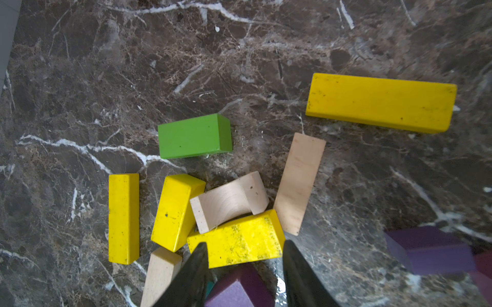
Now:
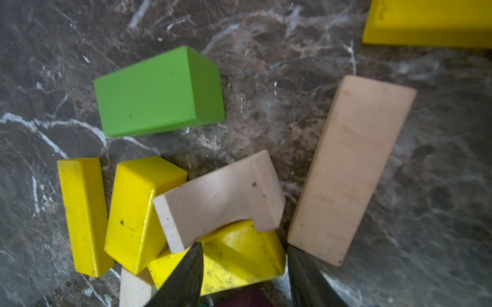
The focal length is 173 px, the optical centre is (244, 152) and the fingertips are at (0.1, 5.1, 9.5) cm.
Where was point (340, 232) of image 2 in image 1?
[296, 214]
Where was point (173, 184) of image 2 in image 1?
[199, 190]
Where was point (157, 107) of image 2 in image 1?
[198, 143]
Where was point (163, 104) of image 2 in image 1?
[201, 141]
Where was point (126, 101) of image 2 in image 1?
[178, 138]
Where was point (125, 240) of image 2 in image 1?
[168, 226]
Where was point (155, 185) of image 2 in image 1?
[191, 190]
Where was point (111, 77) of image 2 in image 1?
[170, 125]
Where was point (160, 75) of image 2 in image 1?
[201, 126]
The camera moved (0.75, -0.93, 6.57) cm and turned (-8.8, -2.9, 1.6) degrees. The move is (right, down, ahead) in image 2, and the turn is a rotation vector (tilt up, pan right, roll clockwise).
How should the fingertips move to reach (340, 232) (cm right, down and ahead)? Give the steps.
Same point in image 1: (296, 214)
Lens distortion: small
Corrected for the turn = (296, 214) rotated by (8.8, 2.9, -1.6) degrees = (305, 185)
Parallax in y = 185 − 232 = -47 px
Pixels from centre = 185 − 152 = 33 px
Depth = (focal length × move down − pixels from centre × move ahead) ÷ parallax = (173 × (-0.93) − 33 × 6.57) ÷ (-47) = (-160.89 − 216.81) ÷ (-47) = -377.7 ÷ (-47) = 8.0 cm
Right of the camera ≈ 4.4 cm
Down from the camera ≈ 3.5 cm
Offset = (right, down, depth) − fingertips = (4.4, 3.5, 8.0) − (0.1, 5.1, 9.5) = (4.3, -1.6, -1.5) cm
Is that point where the fingertips would close? no
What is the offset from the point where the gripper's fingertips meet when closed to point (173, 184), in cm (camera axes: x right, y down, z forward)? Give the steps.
Same point in image 1: (199, 190)
Lens distortion: small
Corrected for the turn = (199, 190) rotated by (8.8, 2.9, -1.6) degrees = (210, 164)
Parallax in x = 210 − 173 = 37 px
Pixels from centre = 210 − 244 = -34 px
Depth = (focal length × move right − pixels from centre × move ahead) ÷ parallax = (173 × 0.75 − (-34) × 6.57) ÷ 37 = (129.75 − (-223.38)) ÷ 37 = 353.13 ÷ 37 = 9.5 cm
Right of the camera = (x − centre x) × depth ÷ focal length = (173 − 244) × 9.5 ÷ 173 = -3.9 cm
Down from the camera = (y − centre y) × depth ÷ focal length = (184 − 152) × 9.5 ÷ 173 = 1.8 cm
Offset = (right, down, depth) − fingertips = (-3.9, 1.8, 9.5) − (0.1, 5.1, 9.5) = (-4.0, -3.3, 0.0) cm
Is that point where the fingertips would close? no
